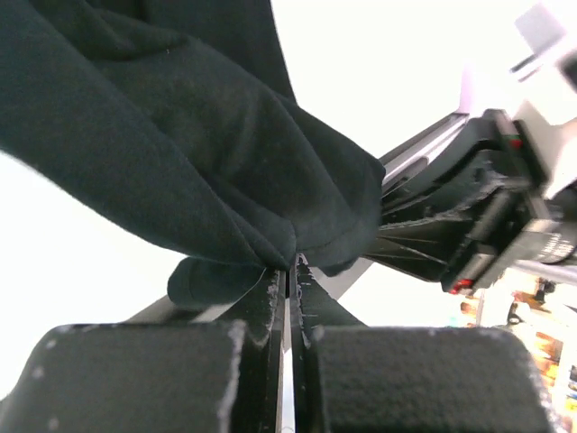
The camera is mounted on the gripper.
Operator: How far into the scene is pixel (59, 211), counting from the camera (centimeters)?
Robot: 18.9
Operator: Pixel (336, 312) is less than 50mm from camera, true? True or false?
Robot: False
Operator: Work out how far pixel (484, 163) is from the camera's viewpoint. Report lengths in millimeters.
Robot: 177
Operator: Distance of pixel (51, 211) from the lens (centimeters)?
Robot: 18.6
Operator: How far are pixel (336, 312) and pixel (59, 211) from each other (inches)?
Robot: 6.9
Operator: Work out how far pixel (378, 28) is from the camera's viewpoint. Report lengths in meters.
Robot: 0.382
